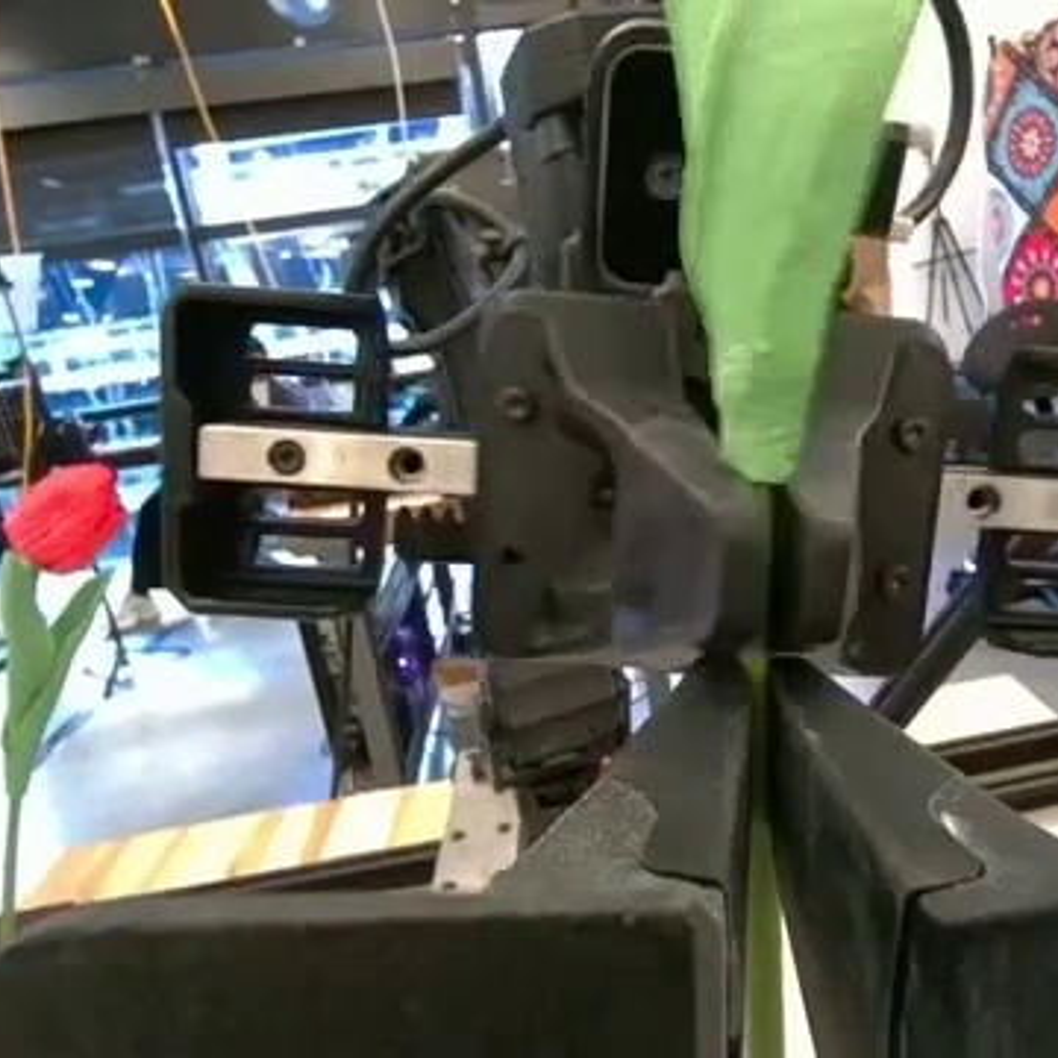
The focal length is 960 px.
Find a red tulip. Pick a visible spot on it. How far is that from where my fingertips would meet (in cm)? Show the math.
Where the fingertips would meet: pixel (756, 704), depth ≈ 11.0 cm
Red tulip: pixel (66, 518), depth ≈ 36.3 cm
Ahead = object depth - fingertip depth = 36.3 - 11.0 = 25.3 cm
Right of the fingertips ≈ -24.1 cm
Down from the fingertips ≈ -2.7 cm
Straight-line distance = sqrt(ahead^2 + right^2 + down^2) = sqrt(25.3^2 + (-24.1)^2 + (-2.7)^2) = 35.0 cm
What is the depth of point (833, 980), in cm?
7.6
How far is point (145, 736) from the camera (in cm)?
292.8
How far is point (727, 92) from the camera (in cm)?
9.0
